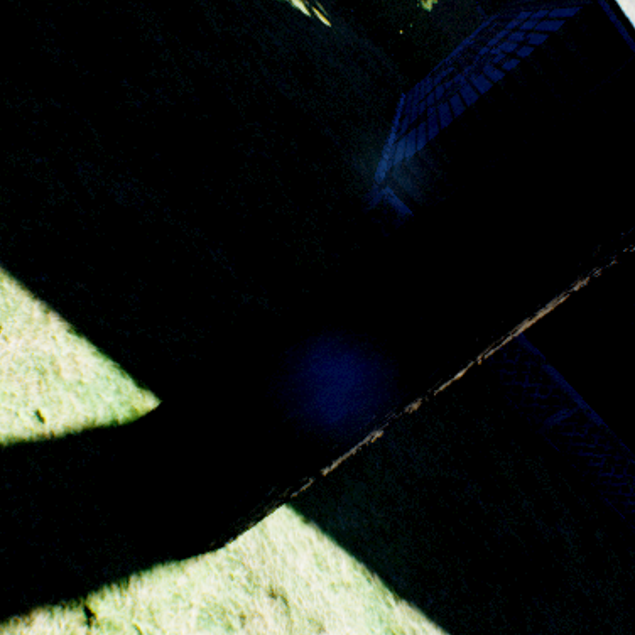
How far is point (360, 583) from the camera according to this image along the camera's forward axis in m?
4.33

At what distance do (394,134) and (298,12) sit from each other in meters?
4.11

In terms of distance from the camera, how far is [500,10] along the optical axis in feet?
44.5

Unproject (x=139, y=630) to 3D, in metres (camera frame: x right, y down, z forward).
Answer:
(-0.87, 1.56, 3.04)

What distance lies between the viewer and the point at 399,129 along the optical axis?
35.8ft

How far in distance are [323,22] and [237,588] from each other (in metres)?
14.3

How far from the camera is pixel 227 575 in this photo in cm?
357

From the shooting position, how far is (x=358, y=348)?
2.54 m

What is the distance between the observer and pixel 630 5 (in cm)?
560

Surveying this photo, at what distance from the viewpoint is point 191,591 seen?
3348 millimetres

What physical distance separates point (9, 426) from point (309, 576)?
7.21 ft

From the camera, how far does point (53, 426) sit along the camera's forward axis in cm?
331

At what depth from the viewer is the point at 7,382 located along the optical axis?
3269mm

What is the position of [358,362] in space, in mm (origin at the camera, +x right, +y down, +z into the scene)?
(211, 194, 2540)

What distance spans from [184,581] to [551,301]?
2576 mm

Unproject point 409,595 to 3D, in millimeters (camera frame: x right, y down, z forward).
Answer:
(800, 2256, 4656)
